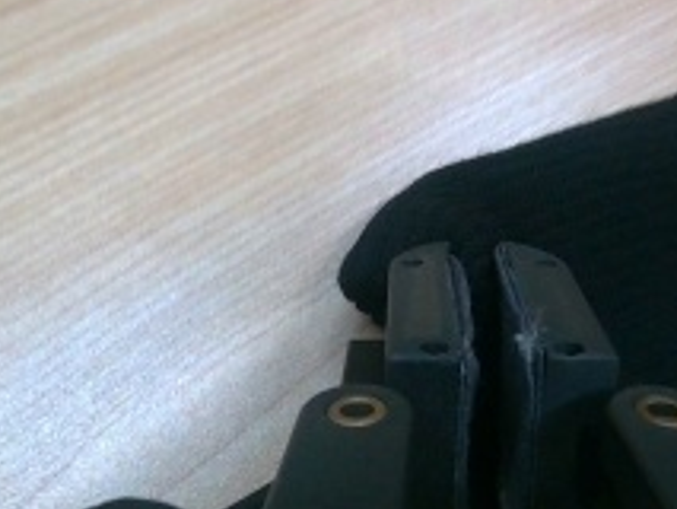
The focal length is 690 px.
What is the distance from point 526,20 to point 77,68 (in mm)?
92

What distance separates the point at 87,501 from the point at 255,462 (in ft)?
0.085

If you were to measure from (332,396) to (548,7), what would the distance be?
110mm

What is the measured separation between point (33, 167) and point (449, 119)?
3.10 inches

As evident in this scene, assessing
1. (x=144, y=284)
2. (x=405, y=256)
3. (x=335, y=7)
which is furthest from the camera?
(x=335, y=7)

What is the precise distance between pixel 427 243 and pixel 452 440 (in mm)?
35

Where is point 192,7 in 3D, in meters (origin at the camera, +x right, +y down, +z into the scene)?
(-0.030, -0.051, 0.149)

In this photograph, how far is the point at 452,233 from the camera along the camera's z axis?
10.5 centimetres

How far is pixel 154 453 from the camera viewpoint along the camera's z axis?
0.364 feet

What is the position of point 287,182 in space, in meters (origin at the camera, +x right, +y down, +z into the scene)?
(-0.009, -0.013, 0.131)

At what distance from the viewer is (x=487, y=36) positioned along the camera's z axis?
0.473ft

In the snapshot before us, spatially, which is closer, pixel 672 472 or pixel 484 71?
pixel 672 472

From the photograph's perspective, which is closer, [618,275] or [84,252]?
[618,275]

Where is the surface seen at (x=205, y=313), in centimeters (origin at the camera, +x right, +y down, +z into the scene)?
(-2.2, 1.0, 12.1)

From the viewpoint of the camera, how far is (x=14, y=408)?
0.115 metres

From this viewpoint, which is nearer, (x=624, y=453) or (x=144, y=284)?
(x=624, y=453)

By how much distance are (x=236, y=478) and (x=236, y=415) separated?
0.033 feet

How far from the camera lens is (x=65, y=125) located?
13.8 cm

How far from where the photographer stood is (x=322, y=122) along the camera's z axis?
136 mm

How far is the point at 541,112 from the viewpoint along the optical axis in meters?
0.136

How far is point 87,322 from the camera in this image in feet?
0.396

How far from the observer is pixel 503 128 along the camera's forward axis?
134 millimetres

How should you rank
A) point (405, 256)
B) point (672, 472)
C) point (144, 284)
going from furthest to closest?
point (144, 284), point (405, 256), point (672, 472)
